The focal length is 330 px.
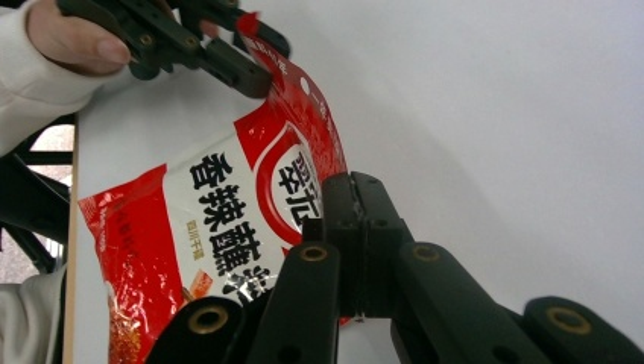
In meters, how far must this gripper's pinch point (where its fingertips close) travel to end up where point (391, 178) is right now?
0.079

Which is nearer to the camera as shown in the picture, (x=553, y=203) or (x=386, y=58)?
(x=553, y=203)

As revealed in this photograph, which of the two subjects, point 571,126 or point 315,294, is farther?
point 571,126

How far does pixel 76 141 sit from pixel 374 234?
12.81 inches

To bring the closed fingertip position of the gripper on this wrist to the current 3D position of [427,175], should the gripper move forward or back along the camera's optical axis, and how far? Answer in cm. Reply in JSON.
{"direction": "forward", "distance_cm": 6.7}

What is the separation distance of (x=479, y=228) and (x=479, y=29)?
0.425ft

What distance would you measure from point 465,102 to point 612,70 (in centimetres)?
7.2

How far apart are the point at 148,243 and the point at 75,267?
0.293 feet

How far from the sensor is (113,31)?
179 mm

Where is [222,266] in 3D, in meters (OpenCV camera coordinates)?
(-0.055, 0.047, 0.184)

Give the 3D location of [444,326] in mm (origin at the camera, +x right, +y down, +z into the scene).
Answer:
(20, 24, 53)

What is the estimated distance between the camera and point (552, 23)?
192 millimetres

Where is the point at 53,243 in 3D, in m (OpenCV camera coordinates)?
(-0.925, 0.215, 1.132)

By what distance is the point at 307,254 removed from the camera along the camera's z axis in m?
0.076

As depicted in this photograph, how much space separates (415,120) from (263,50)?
99 mm

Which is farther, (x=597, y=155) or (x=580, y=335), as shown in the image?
(x=597, y=155)

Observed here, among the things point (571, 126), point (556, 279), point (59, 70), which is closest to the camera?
point (556, 279)

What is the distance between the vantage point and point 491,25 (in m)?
0.205

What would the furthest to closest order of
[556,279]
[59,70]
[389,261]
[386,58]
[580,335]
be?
1. [59,70]
2. [386,58]
3. [556,279]
4. [389,261]
5. [580,335]

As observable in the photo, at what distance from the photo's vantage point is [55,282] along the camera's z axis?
38.0 cm

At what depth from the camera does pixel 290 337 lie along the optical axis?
0.167 feet

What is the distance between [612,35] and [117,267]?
309 millimetres

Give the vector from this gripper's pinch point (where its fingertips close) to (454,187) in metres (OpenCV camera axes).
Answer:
(0.061, -0.004, 0.059)

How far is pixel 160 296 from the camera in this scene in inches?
7.10

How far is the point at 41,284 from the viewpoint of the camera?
1.273 ft

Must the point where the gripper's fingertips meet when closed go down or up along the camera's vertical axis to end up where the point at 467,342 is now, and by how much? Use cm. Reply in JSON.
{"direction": "down", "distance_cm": 1.7}

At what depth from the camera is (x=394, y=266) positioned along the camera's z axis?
0.078m
